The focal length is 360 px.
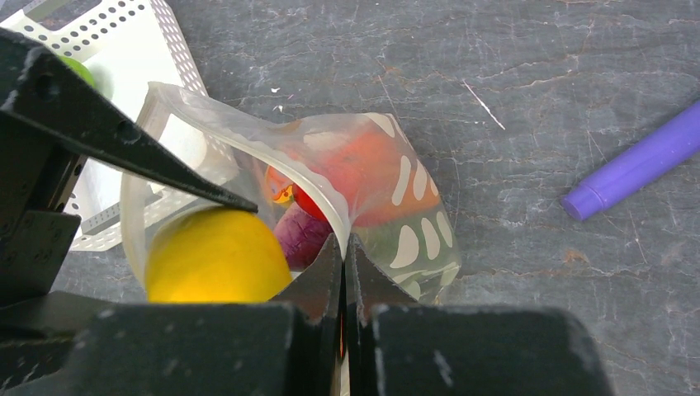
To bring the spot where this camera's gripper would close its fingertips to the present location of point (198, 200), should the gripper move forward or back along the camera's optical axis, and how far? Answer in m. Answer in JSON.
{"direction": "forward", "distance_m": 0.031}

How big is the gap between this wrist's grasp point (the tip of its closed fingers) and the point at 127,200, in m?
0.116

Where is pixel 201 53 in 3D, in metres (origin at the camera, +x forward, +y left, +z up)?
(0.449, 0.186, 0.185)

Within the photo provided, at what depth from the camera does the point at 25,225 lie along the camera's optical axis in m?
0.135

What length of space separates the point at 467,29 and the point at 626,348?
1.100 feet

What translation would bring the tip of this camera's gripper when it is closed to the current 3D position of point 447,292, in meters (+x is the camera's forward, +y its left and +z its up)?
(0.182, -0.094, -0.070)

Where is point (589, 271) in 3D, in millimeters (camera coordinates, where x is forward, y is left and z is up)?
(311, -212, -64)

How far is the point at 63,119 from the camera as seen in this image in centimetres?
11.0

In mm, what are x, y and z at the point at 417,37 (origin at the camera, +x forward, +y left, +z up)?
(391, -76, 178)

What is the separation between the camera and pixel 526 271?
1.055 ft

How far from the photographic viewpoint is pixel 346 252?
0.395 ft

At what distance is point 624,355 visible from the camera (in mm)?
293

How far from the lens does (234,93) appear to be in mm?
425

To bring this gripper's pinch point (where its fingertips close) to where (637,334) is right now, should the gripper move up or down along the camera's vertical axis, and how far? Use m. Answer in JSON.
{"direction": "down", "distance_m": 0.096}

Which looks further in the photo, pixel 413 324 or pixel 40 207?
pixel 40 207

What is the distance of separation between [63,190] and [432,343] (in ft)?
0.643

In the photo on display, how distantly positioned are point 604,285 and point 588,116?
0.157 m

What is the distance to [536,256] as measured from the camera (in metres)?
0.322

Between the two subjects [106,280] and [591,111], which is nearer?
[591,111]

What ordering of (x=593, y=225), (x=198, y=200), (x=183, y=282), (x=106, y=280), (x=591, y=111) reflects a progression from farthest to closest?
(x=106, y=280)
(x=591, y=111)
(x=593, y=225)
(x=198, y=200)
(x=183, y=282)

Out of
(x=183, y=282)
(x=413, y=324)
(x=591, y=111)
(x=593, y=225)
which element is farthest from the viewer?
(x=591, y=111)

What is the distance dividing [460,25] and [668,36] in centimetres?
19.2

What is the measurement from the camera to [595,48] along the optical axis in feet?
1.147

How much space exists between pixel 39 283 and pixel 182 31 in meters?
0.405

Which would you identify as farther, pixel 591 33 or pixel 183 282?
pixel 591 33

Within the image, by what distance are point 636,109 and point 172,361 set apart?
1.392 feet

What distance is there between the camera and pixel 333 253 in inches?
4.55
